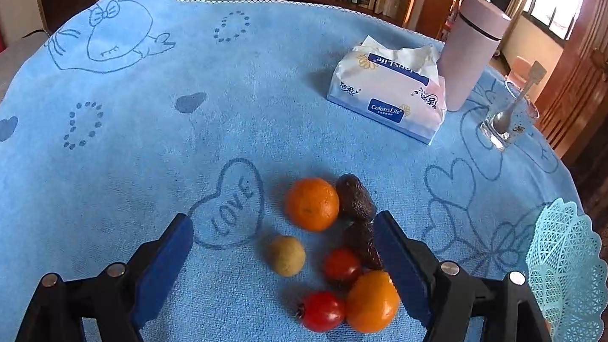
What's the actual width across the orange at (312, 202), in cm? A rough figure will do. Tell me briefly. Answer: Looks like 4 centimeters.
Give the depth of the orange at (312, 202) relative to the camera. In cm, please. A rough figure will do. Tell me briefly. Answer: 17 centimeters or so.
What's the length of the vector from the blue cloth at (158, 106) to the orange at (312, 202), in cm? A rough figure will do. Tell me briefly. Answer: 19 centimeters
